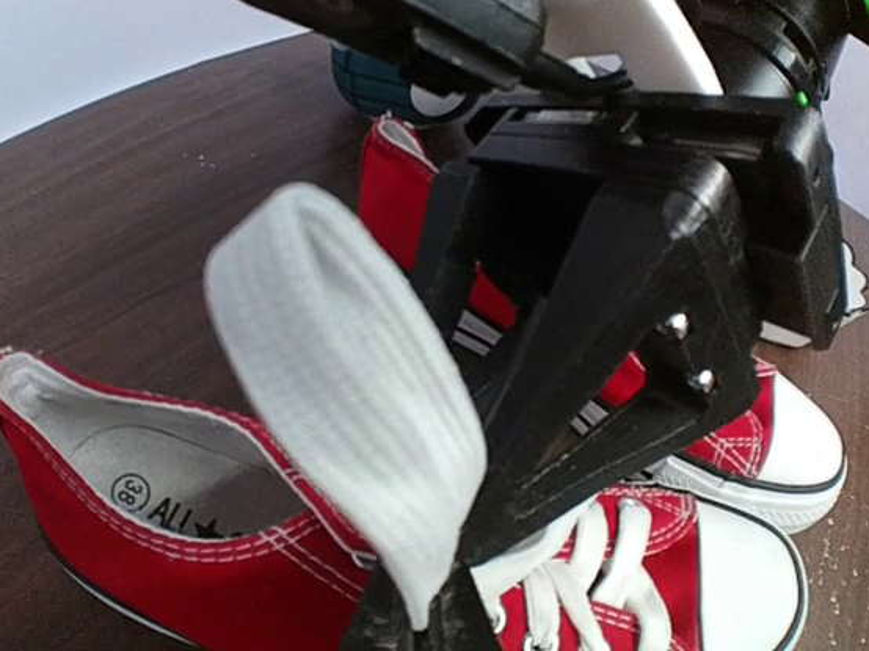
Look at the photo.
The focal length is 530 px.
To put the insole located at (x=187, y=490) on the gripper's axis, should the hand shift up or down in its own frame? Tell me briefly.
Go down.

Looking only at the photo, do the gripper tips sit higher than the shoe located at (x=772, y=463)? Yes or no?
No.

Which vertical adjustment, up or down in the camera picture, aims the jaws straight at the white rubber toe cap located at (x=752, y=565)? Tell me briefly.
It's down.

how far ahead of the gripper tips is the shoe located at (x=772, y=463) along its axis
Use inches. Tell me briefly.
About 2 inches, forward only.

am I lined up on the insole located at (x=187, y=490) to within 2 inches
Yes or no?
no

